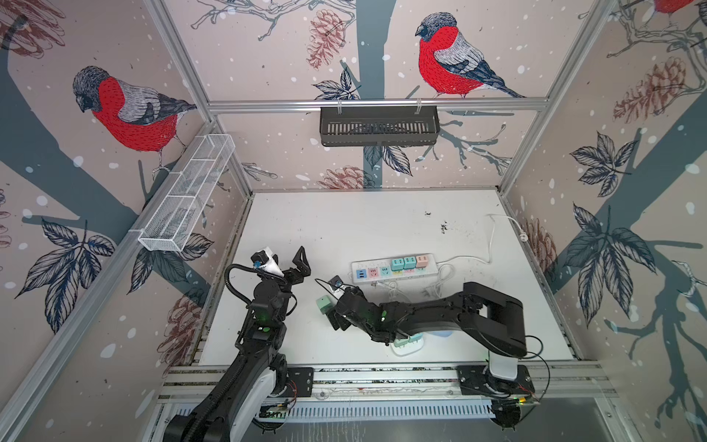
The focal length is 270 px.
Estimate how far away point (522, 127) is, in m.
1.040
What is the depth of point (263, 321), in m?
0.646
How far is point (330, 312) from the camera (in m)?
0.748
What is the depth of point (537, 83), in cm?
89.8
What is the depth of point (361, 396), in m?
0.729
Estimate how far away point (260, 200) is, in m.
1.219
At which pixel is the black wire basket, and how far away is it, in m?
(340, 126), 0.956 m
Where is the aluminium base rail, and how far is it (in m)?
(355, 380), 0.765 m
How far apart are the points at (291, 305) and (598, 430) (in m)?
0.862
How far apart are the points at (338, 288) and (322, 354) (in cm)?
23.6
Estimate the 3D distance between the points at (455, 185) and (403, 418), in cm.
93.7
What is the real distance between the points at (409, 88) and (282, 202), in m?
0.707
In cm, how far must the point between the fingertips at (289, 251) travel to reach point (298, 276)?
10.7
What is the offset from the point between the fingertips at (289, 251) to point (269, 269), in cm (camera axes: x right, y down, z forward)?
-2.3, 3.1, -10.7
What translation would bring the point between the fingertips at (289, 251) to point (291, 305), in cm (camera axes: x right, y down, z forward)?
2.6, 14.1, -6.8
